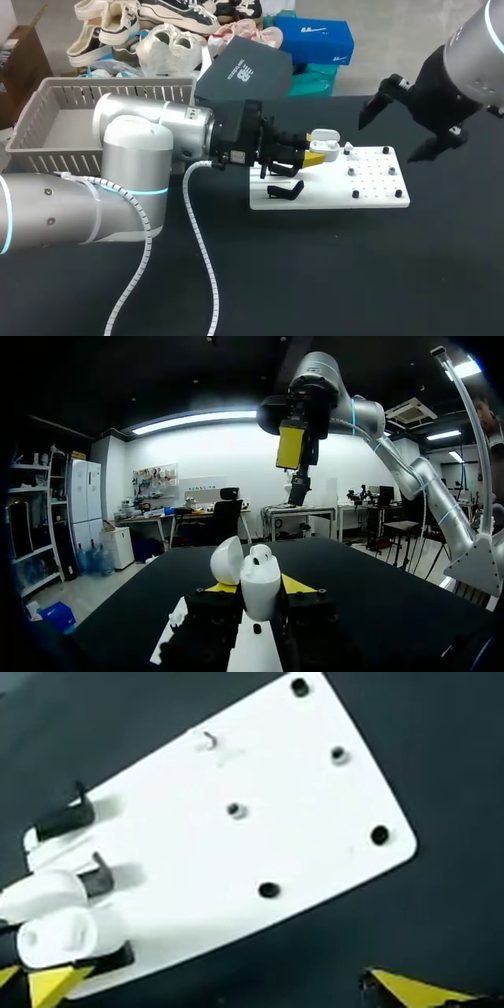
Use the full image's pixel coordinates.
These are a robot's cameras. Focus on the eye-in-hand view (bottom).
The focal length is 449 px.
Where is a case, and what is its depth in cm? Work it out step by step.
Location: (54, 917)
Edges: (63, 908), (77, 962)
Size in the image = sqrt((77 - 63)^2 + (962 - 908)^2) = 56 px
Actual size ≈ 2.5 cm
Depth = focal length * actual size / size in the image = 449 * 2.5 / 56 = 20.0 cm
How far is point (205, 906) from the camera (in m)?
0.310
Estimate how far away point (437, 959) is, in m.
0.241
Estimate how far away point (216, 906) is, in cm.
30.6
